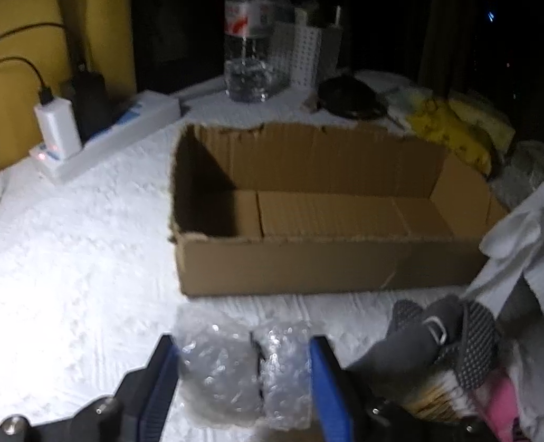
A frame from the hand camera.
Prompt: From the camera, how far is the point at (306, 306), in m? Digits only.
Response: 0.221

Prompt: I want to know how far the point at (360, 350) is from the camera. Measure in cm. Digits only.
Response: 20.1

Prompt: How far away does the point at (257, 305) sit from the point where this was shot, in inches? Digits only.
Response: 8.5

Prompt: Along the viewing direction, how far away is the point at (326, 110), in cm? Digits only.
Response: 44.5

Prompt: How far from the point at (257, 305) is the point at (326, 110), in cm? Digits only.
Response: 32.8

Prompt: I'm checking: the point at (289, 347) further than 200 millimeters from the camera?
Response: no

